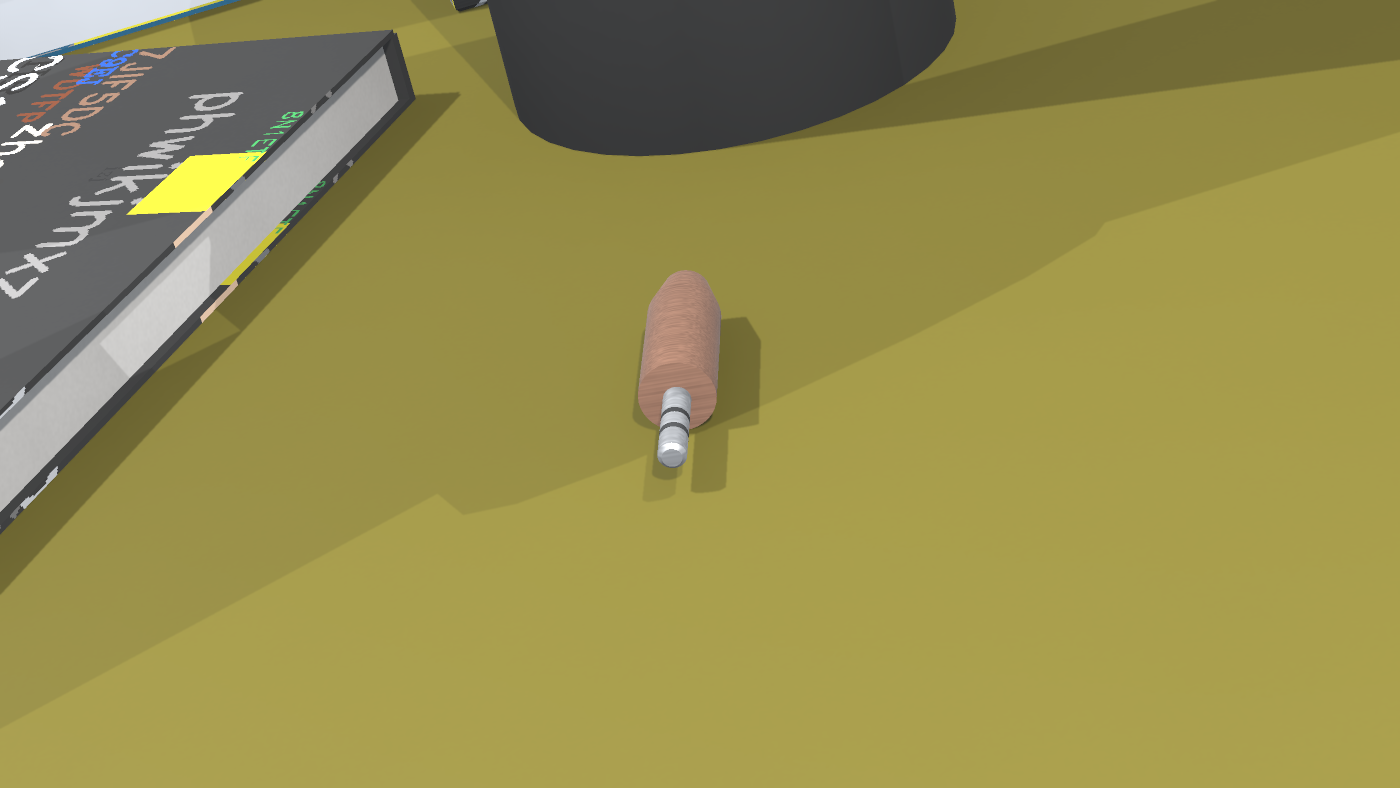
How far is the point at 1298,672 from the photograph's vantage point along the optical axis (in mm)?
215

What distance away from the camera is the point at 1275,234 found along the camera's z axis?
29.0 cm

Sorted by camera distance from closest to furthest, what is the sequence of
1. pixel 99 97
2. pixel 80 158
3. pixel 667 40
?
1. pixel 667 40
2. pixel 80 158
3. pixel 99 97

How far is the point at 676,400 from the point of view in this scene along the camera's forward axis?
271mm

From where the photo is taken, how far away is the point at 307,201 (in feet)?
1.188

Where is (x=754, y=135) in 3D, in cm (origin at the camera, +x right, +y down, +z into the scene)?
(0.8, -4.0, 34.8)

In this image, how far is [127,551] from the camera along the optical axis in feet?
0.919

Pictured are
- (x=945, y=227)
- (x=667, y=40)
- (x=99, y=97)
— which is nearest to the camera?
(x=945, y=227)

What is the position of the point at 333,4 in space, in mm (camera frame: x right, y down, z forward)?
(-73, -78, 450)

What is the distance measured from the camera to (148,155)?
35.9cm

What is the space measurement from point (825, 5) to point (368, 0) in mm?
137

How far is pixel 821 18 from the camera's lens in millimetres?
342

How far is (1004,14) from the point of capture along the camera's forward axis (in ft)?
1.223

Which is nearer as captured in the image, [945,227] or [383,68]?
[945,227]

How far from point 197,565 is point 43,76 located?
0.162 m

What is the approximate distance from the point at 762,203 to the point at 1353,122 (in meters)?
0.084

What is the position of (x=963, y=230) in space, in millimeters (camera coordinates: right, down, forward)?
(36, -22, 309)

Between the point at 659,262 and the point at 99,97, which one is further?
the point at 99,97

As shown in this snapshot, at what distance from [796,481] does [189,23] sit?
243mm

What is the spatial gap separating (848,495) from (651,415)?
3.1 centimetres

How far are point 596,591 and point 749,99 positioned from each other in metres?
0.117

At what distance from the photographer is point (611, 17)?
34.1 cm

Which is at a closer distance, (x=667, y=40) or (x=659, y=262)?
(x=659, y=262)
